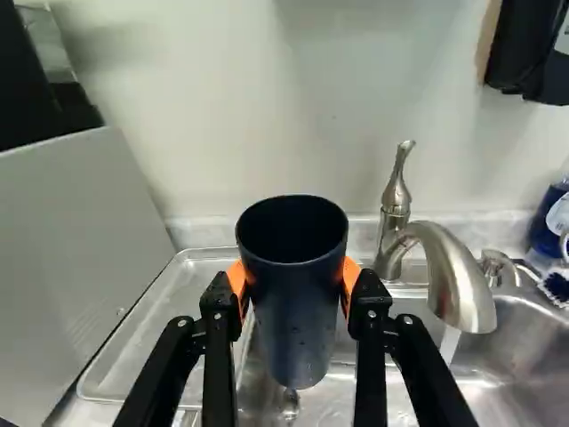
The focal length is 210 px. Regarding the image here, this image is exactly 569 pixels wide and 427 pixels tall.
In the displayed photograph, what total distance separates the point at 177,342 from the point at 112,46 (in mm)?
515

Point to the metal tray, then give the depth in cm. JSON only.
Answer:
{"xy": [192, 307], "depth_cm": 42.7}

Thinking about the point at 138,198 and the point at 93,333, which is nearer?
the point at 93,333

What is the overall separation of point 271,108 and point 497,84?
372mm

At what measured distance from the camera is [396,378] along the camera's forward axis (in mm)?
443

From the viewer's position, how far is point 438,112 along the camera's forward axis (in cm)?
37.5

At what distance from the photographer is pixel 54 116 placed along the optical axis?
0.285m

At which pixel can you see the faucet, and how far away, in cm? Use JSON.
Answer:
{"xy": [444, 268], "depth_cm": 19.4}

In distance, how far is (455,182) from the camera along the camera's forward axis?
0.435 m

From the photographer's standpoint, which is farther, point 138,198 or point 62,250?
point 138,198

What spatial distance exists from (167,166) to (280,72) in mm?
304

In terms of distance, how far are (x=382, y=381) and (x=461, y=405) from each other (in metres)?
0.029

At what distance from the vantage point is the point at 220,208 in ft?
1.667

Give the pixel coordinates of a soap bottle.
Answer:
(553, 219)

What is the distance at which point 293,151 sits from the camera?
0.431 m

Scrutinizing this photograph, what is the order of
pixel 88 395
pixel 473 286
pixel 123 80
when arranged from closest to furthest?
pixel 473 286 < pixel 88 395 < pixel 123 80

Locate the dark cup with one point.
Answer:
(293,294)

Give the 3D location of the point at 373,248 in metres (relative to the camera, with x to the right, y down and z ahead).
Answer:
(0.191, 0.062, 0.500)

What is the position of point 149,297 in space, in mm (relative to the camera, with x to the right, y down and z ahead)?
(-287, 151, 425)

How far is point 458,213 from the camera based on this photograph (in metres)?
0.461

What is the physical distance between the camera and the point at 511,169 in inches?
16.13
